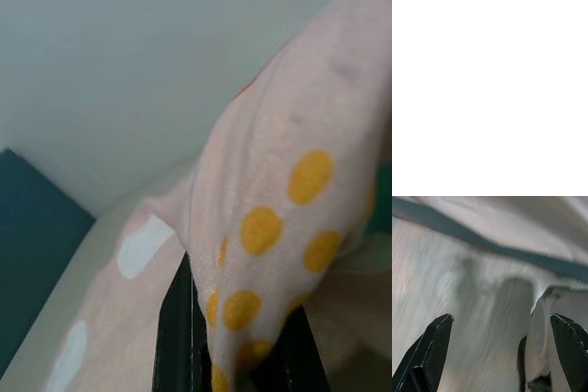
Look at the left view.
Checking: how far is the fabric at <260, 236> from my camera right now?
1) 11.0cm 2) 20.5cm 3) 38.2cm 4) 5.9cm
4) 5.9cm
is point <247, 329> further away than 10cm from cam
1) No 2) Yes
1) No
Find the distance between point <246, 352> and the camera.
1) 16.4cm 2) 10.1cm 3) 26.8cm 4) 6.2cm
4) 6.2cm
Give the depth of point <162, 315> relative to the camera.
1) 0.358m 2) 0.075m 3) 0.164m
2) 0.075m
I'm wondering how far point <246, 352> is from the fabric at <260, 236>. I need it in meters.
0.022m.
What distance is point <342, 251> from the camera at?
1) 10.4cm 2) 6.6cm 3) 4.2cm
2) 6.6cm
